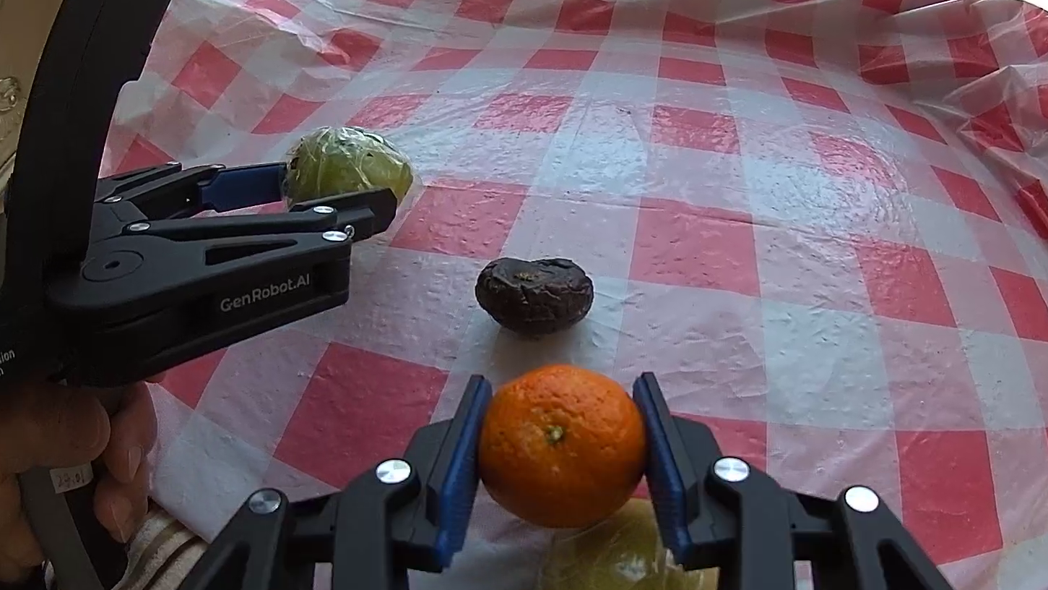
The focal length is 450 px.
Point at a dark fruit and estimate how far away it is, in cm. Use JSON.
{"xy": [544, 296], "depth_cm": 14.5}
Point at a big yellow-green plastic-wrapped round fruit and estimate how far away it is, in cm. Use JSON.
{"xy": [343, 159], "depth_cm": 16.2}
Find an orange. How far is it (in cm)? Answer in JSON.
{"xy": [564, 436], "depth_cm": 8.9}
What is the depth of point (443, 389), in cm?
15.1
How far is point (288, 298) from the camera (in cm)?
9.8
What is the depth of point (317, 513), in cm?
6.5
